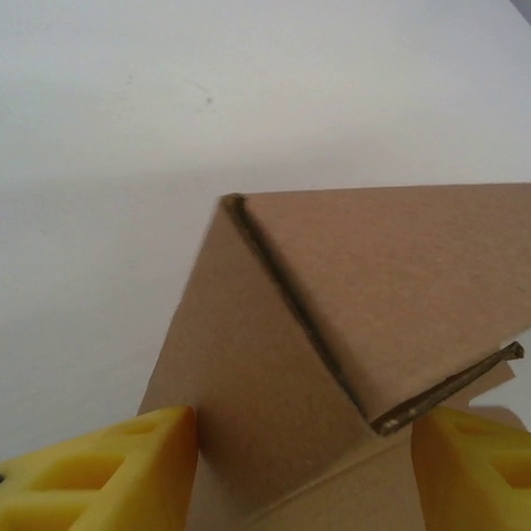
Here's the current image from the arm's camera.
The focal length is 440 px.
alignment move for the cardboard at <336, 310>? 0.3 centimetres right, then 4.2 centimetres up.
